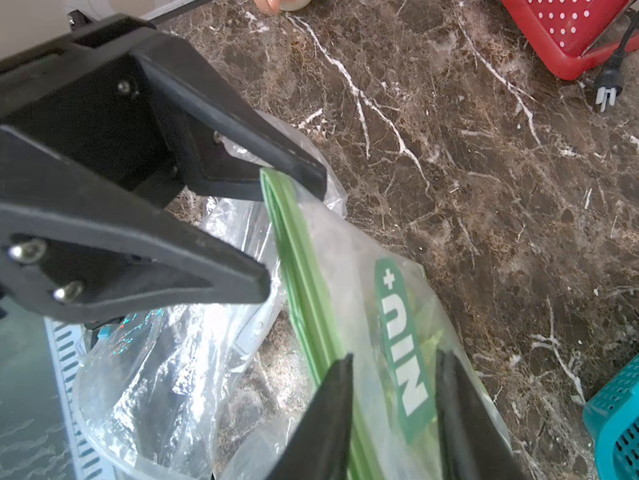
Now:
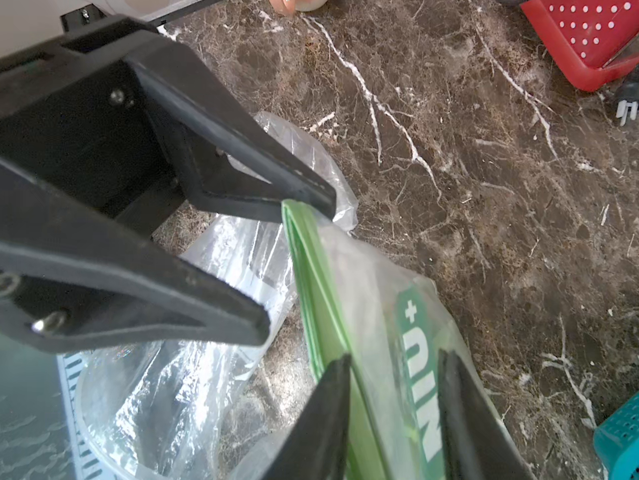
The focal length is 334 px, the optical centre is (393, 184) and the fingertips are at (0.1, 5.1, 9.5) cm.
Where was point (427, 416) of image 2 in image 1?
[407, 374]
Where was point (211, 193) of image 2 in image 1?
[210, 178]
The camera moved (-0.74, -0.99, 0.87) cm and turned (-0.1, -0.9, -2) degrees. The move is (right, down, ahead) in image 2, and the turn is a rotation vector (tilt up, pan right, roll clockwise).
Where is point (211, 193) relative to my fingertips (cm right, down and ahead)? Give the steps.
Same point in image 1: (210, 178)
Lens distortion: small
With the camera's turn undone = (210, 178) rotated by (0.1, 0.9, 2) degrees = (217, 171)
Shift in y = 171 - 193 = -22 px
Pixels from centre = 171 - 184 = -13 px
Depth = (focal length * move down - pixels from centre * move ahead) / shift = (334 * (-0.99) - (-13) * 0.87) / (-22) = (-330.66 - (-11.31)) / (-22) = -319.35 / (-22) = 14.5 cm
Right of the camera = (x - centre x) * depth / focal length = (211 - 393) * 14.5 / 334 = -7.9 cm
Down from the camera = (y - centre y) * depth / focal length = (193 - 184) * 14.5 / 334 = 0.4 cm
Offset = (right, down, depth) - fingertips = (-7.9, 0.4, 14.5) - (0.1, 5.1, 9.5) = (-8.0, -4.7, 5.0) cm
If I closed now, would that point be between the fingertips? no
